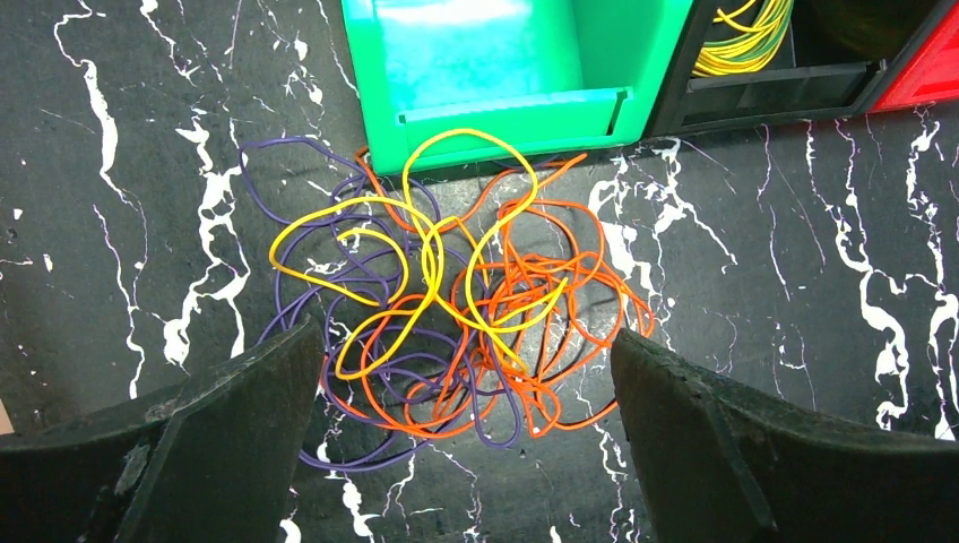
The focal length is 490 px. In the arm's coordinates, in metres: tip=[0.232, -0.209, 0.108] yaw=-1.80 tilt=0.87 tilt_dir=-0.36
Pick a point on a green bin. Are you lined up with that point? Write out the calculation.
Green bin: at (537, 72)
Spot straight below the gripper: (435, 309)
Gap right in the picture ≈ 0.050 m
Gap up in the picture ≈ 0.116 m
Picture right, in the arm's axes = (cos(yaw), sin(yaw)) = (cos(-1.80), sin(-1.80)) = (-0.227, -0.974)
Picture up, in the arm's axes = (-sin(yaw), cos(yaw)) = (0.974, -0.227)
Move = gap right × picture right + gap up × picture up = 0.050 × (-0.227, -0.974) + 0.116 × (0.974, -0.227) = (0.102, -0.075) m
New position = tip + move = (0.232, -0.209) + (0.102, -0.075) = (0.334, -0.284) m
Length of the move = √(0.102² + (-0.075)²) = 0.127 m
Lined up (within 0.02 m)? 0.127 ≥ 0.02, so no
